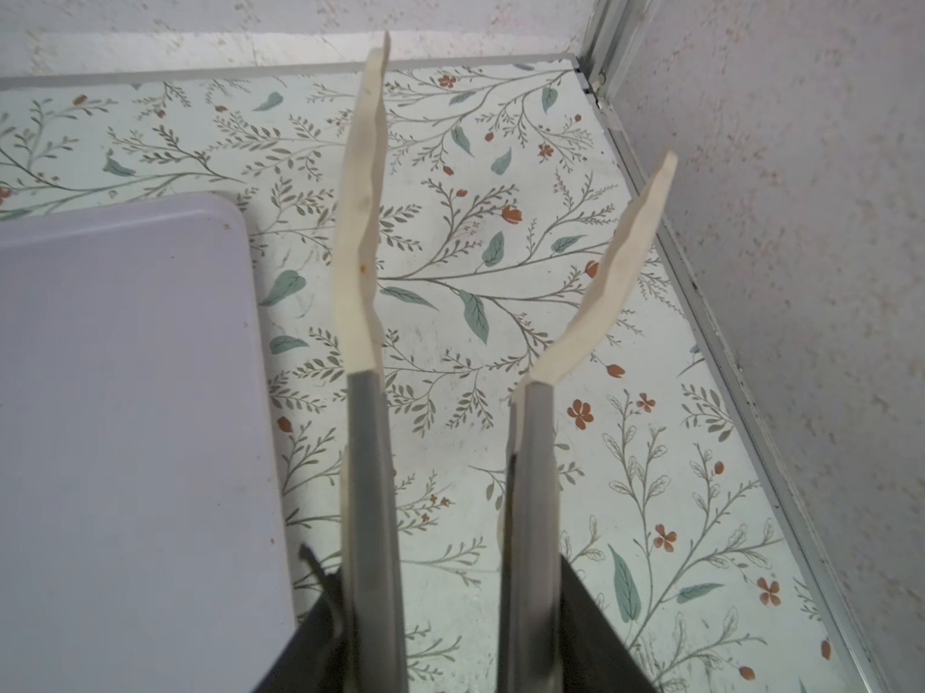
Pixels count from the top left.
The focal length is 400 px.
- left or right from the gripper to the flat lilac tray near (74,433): Left.
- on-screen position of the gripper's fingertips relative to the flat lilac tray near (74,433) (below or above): Below.
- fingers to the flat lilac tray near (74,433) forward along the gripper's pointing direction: 116 mm.
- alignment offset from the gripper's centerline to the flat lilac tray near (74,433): 207 mm left, then 50 mm down.
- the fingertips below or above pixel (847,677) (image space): Above.
